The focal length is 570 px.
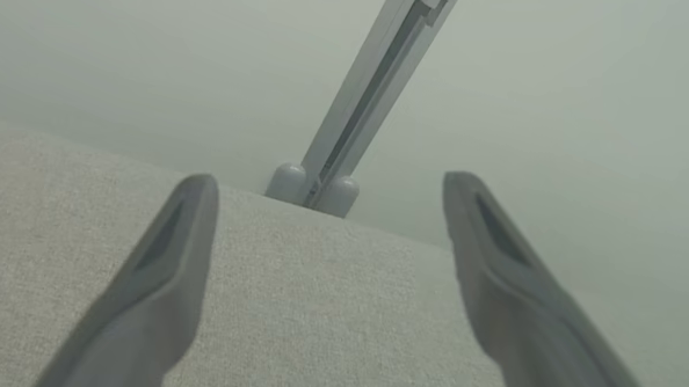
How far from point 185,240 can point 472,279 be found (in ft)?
0.146

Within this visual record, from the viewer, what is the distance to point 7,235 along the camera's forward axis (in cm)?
30.3

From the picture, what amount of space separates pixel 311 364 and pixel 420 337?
0.294 feet

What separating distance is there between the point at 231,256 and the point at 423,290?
150mm

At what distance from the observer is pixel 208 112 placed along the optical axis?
2.232 feet

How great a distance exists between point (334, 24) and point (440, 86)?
0.517ft

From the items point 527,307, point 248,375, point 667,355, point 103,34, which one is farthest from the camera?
point 103,34

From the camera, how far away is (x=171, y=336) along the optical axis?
0.083 m

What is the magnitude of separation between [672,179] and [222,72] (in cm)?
64.3

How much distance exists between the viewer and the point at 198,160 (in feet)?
2.343

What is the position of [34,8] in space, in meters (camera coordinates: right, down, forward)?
(-0.334, -0.199, 0.589)

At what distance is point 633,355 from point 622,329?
0.040m

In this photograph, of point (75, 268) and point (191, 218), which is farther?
point (75, 268)

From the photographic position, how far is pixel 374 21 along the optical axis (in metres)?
0.633

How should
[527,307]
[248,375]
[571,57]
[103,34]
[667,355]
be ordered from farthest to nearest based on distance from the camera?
[571,57] → [103,34] → [667,355] → [248,375] → [527,307]

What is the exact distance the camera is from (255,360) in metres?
0.307

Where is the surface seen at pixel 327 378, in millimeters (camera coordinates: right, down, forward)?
(-9, 101, 318)

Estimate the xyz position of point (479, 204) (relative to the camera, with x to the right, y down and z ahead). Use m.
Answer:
(0.023, 0.002, 0.097)

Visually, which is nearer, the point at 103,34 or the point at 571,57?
the point at 103,34

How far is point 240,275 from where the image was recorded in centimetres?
35.5

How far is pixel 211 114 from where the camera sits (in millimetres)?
683

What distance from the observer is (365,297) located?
0.391 meters

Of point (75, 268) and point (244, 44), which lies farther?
point (244, 44)
